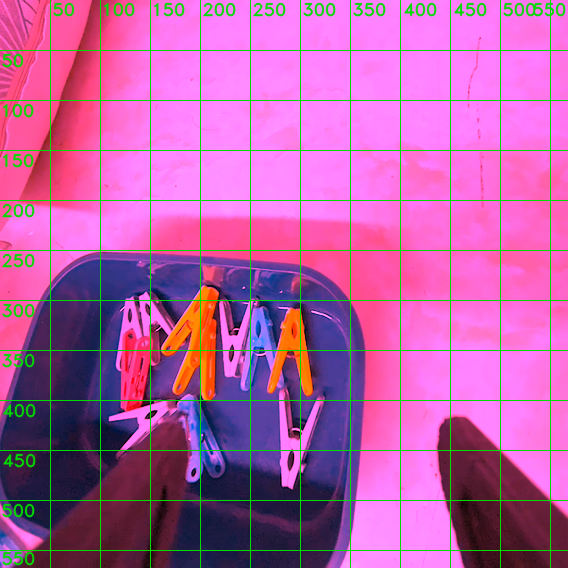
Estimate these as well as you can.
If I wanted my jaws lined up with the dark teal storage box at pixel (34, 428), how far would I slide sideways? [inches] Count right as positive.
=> -7.7
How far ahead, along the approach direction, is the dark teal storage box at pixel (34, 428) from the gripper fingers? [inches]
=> 4.3
